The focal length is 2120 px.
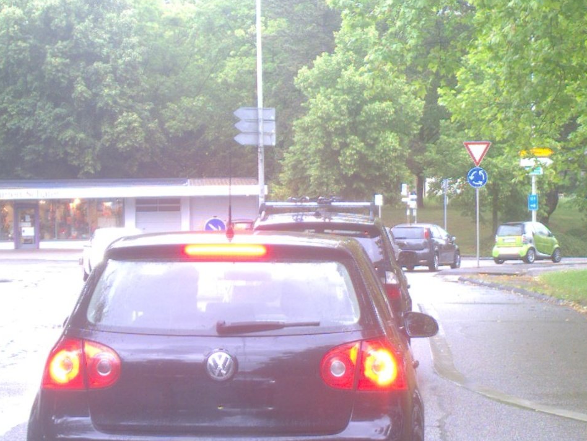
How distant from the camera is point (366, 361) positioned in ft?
28.4

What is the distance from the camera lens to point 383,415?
28.5ft

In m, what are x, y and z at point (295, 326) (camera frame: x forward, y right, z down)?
(8.63, 0.01, 0.43)

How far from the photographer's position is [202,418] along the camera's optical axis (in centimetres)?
860

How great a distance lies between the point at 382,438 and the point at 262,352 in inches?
24.0

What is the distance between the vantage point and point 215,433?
8600 mm

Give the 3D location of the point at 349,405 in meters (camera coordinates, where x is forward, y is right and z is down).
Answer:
(8.61, 0.23, 0.74)

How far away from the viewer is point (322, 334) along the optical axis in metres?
8.61

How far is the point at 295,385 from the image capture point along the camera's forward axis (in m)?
8.57

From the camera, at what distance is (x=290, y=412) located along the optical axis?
8597mm

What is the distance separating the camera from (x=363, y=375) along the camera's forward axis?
8.57 m

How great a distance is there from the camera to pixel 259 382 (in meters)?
8.53

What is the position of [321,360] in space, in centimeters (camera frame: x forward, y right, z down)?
(855, 11, 56)
